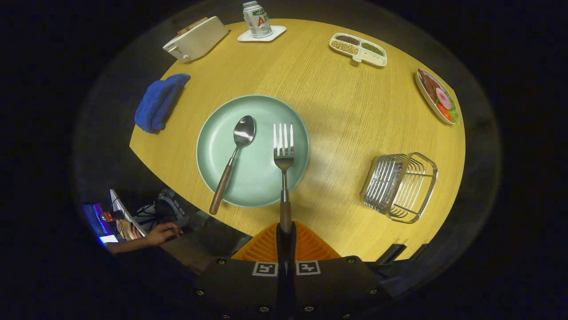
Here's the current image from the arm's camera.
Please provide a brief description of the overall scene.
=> A wide-angle view shows a wooden table holding a pale green plate, with a spoon resting on it and a fork extending over it from the gripper. Around the plate are a blue cloth, a metal wire rack, a white container on a small white tray, and other items. A person's arm is visible beyond the table's edge at the lower left.
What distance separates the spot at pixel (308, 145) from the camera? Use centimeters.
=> ~21.8 centimeters.
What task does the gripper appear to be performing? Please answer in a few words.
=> Arranging cutlery on a plate
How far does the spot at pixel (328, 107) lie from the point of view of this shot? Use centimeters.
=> ~24.3 centimeters.
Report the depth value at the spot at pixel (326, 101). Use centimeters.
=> ~24.3 centimeters.
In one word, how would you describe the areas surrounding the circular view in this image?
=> Black
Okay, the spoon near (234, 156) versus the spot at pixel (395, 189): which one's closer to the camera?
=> The spot at pixel (395, 189).
